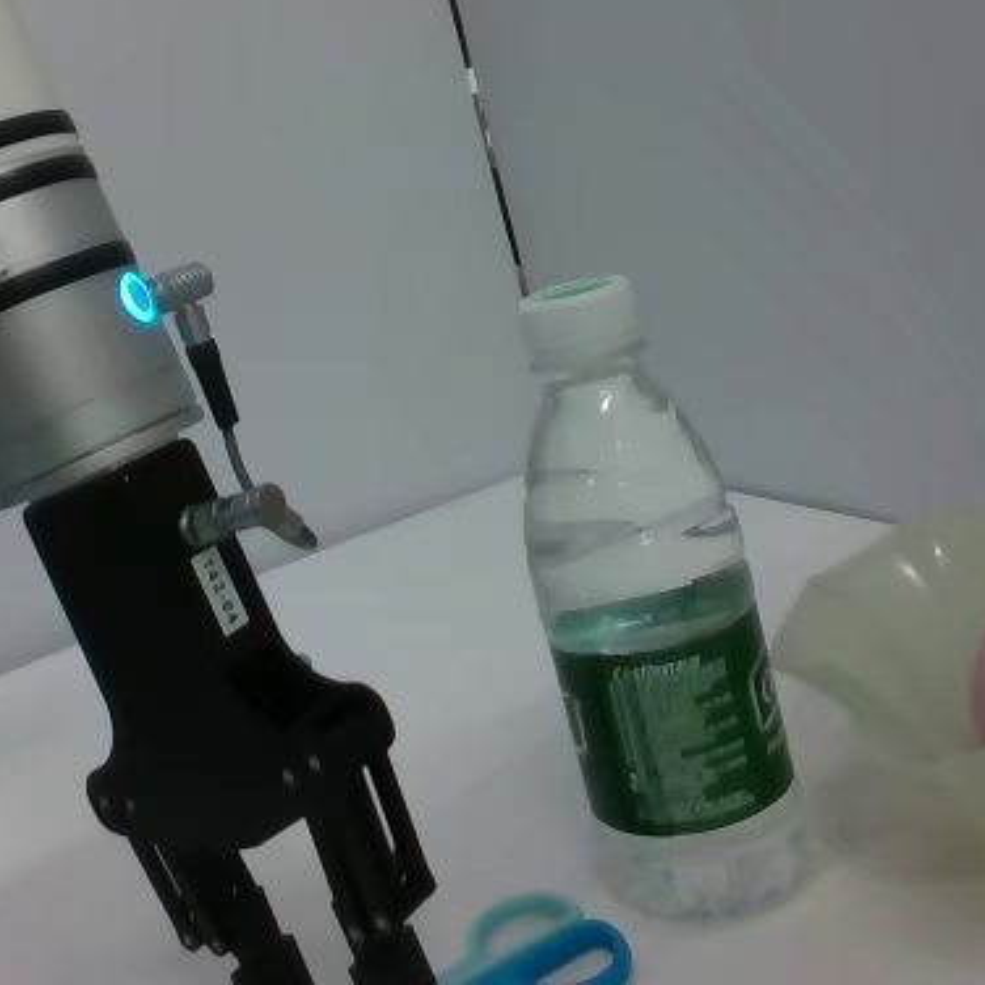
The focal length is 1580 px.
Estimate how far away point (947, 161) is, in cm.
61.8
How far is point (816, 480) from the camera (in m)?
0.754
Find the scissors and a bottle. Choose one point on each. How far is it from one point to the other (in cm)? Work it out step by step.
Scissors: at (567, 933), depth ≈ 44.0 cm
Bottle: at (632, 525), depth ≈ 42.2 cm
Gap in the image plane ≈ 11.5 cm
Depth gap = 44.0 − 42.2 = 1.8 cm
Distance = √(gap in the image plane² + depth gap²) = √(11.5² + 1.8²) = 11.6 cm
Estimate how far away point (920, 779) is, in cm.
40.6
